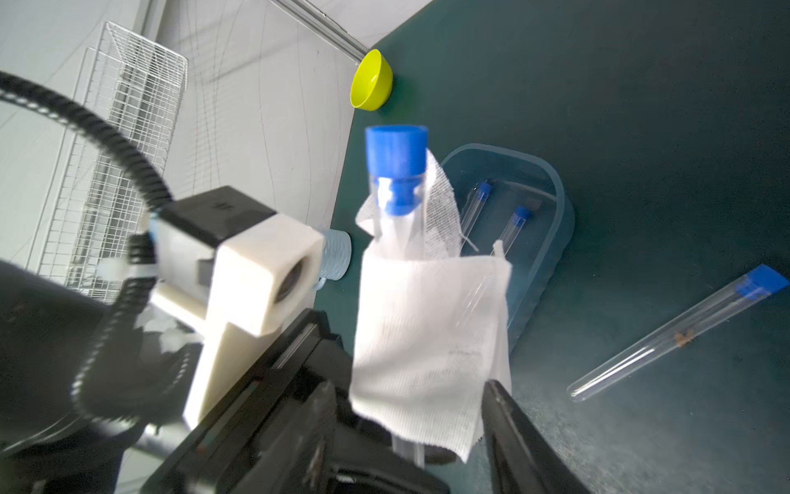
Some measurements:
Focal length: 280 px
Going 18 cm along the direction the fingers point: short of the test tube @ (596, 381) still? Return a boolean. false
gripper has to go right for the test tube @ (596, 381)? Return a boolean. true
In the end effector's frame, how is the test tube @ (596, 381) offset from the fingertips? 16.5 cm right; 11.9 cm down; 10.1 cm forward
